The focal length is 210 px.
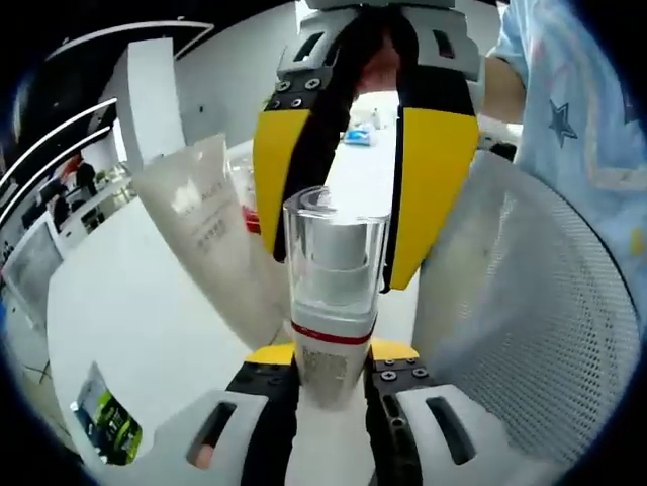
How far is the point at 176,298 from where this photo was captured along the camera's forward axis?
0.239 meters

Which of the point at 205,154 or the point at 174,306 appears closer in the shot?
the point at 205,154

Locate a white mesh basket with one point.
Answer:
(526, 335)

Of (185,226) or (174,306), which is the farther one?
(174,306)

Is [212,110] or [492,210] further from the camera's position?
[212,110]

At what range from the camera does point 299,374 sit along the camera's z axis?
8.5cm

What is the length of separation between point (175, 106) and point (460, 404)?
10.983 ft

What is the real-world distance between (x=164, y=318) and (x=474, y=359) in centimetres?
36.1

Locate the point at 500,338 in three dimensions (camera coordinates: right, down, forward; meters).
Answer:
(0.152, 0.084, 0.128)

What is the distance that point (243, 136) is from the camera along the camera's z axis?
2649 millimetres

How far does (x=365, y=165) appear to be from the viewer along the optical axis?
2.030 feet

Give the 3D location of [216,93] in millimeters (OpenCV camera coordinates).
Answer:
(-1649, -2215, 2309)

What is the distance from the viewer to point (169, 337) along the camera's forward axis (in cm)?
18.8

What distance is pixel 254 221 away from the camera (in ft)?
0.437

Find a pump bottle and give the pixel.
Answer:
(335, 294)

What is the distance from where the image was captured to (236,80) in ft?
7.109

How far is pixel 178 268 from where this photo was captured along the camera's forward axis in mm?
289

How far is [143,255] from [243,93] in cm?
294.3

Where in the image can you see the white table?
(111, 304)

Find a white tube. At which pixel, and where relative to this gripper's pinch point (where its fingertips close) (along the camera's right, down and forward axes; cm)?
[209, 238], offset (-5.5, -5.3, -3.0)

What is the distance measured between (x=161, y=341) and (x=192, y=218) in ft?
0.709
